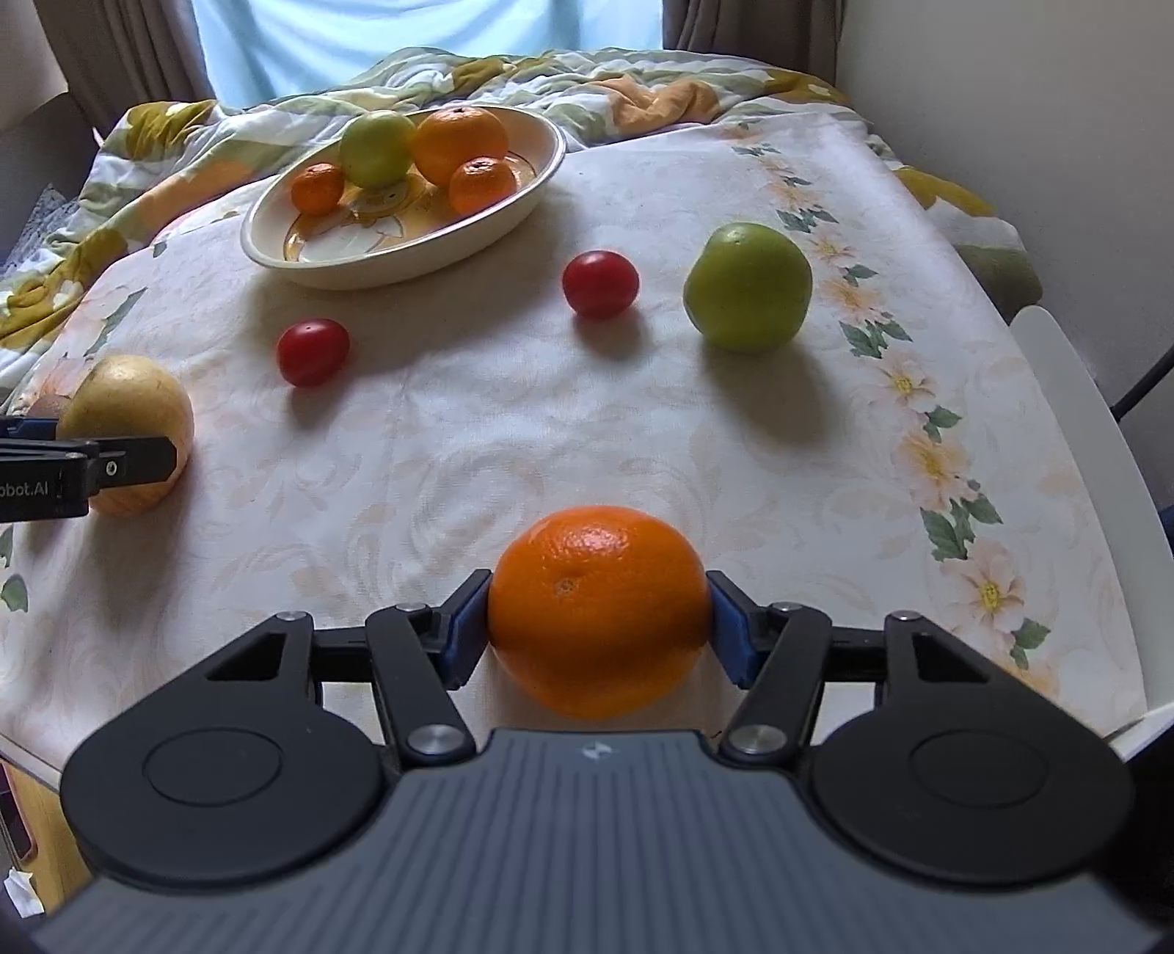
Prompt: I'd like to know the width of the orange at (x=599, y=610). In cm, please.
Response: 4.9 cm

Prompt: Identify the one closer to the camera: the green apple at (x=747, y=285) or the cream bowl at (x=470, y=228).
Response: the green apple

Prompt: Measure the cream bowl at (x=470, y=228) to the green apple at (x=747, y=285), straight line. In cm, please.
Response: 12.4 cm

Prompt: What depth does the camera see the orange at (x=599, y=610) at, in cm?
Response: 10.6 cm

